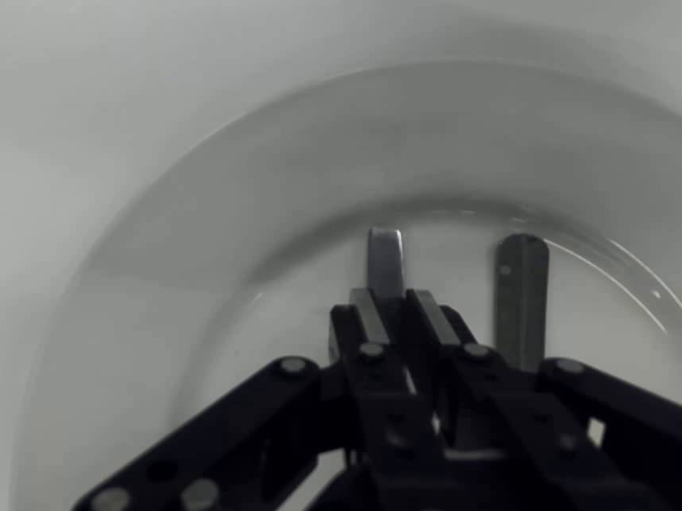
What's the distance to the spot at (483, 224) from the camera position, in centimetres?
18 cm
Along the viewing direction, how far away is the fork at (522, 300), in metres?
0.18 m
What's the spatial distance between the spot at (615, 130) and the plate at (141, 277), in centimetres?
15 cm
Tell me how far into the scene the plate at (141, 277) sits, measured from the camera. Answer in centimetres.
16 cm
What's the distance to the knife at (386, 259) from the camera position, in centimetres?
18 cm
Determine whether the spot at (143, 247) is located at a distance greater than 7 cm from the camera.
yes
